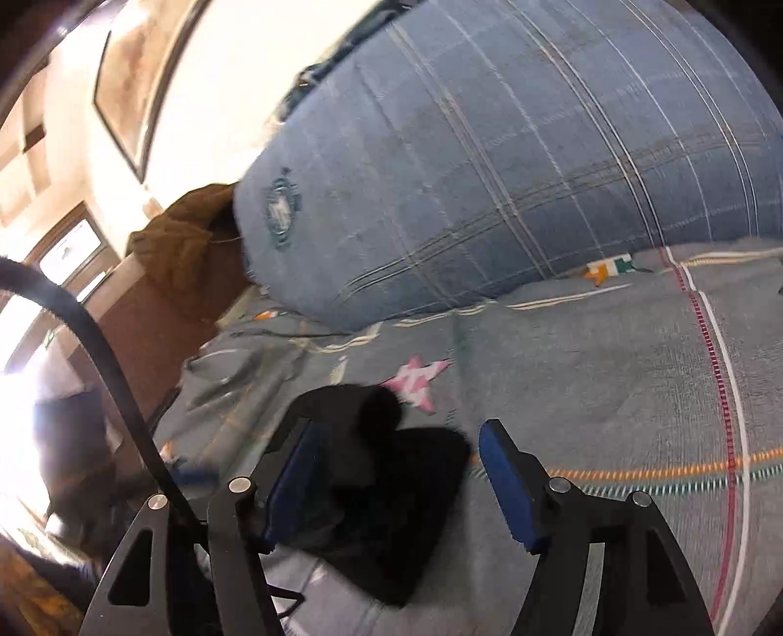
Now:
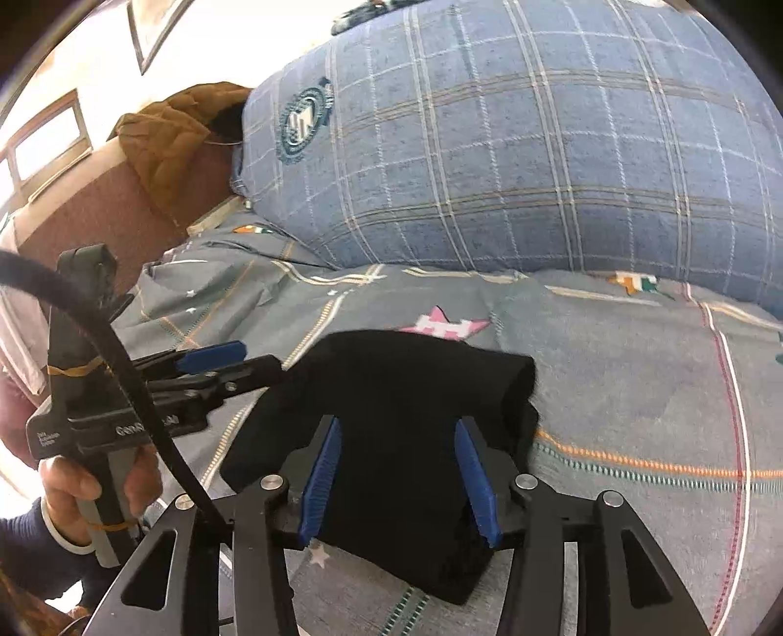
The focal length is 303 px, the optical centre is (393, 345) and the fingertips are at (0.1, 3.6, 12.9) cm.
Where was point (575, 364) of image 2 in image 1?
[525, 383]
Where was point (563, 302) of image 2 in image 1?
[519, 319]
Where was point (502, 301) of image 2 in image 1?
[466, 335]
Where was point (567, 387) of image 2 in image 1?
[520, 407]
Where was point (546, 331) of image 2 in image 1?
[500, 355]
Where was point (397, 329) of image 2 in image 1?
[382, 383]
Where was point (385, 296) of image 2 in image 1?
[378, 353]
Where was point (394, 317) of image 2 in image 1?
[382, 373]
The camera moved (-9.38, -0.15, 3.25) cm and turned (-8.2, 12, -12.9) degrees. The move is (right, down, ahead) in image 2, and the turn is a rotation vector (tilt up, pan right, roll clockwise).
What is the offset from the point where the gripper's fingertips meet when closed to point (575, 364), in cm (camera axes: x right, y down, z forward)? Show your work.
Same point in image 1: (525, 383)
Lens distortion: too large to triangulate
Depth ≈ 20.8 cm
Right of the camera ≈ 14.4 cm
Down from the camera ≈ 1.5 cm
Offset = (right, down, depth) − fingertips = (14.4, 1.5, 20.8) − (0.1, 3.6, 12.9) = (14.3, -2.1, 7.9) cm
Is that point where the fingertips would close? no
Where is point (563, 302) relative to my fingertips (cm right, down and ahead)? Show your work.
Same point in image 1: (519, 319)
Lens distortion: too large to triangulate
Depth ≈ 26.4 cm
Right of the camera ≈ 16.9 cm
Down from the camera ≈ -4.3 cm
Offset = (right, down, depth) − fingertips = (16.9, -4.3, 26.4) − (0.1, 3.6, 12.9) = (16.8, -7.9, 13.5) cm
Is that point where the fingertips would close? no
